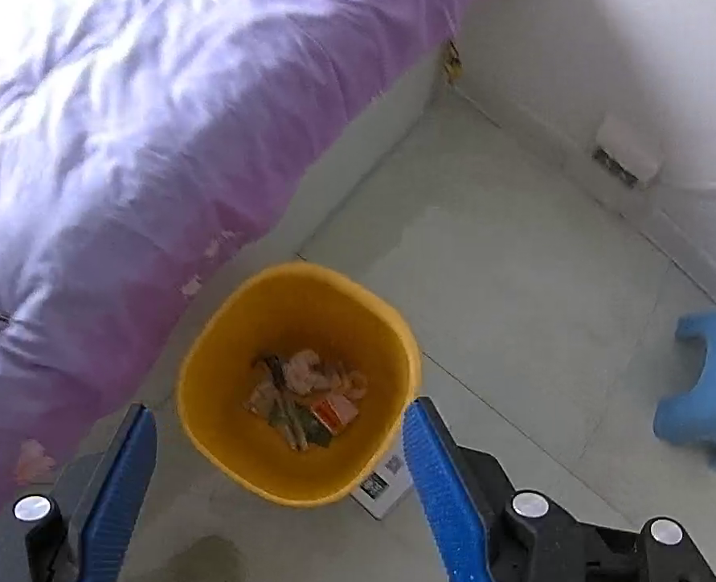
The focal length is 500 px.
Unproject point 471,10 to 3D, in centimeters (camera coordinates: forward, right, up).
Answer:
(84.1, 24.1, 54.2)

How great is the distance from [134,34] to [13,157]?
0.199 meters

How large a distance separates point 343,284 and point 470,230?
53.8 centimetres

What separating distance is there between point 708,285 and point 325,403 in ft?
3.053

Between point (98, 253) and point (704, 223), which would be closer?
point (98, 253)

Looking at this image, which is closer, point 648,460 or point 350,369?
point 350,369

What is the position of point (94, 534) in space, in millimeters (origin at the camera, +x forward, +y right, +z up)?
(66, -42, -41)

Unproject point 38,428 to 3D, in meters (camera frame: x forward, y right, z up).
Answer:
(0.388, -0.302, -0.135)

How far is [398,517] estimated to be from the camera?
0.758 metres

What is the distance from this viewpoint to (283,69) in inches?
17.82

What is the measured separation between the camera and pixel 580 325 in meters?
0.906

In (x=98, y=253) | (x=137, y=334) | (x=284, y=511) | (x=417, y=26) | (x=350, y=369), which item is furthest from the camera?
(x=284, y=511)

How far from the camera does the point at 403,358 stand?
47.6 cm

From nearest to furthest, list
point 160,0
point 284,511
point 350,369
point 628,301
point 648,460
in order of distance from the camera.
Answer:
1. point 160,0
2. point 350,369
3. point 284,511
4. point 648,460
5. point 628,301

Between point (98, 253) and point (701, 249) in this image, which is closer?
point (98, 253)

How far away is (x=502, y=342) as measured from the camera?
0.883 m

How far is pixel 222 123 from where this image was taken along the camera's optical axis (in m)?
0.427

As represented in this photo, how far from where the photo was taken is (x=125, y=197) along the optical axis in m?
0.397

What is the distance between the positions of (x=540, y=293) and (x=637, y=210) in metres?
0.317

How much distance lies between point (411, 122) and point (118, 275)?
76.3 cm

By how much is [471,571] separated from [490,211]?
0.958 m

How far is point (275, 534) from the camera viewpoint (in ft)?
2.396

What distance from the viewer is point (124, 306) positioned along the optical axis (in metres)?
0.418
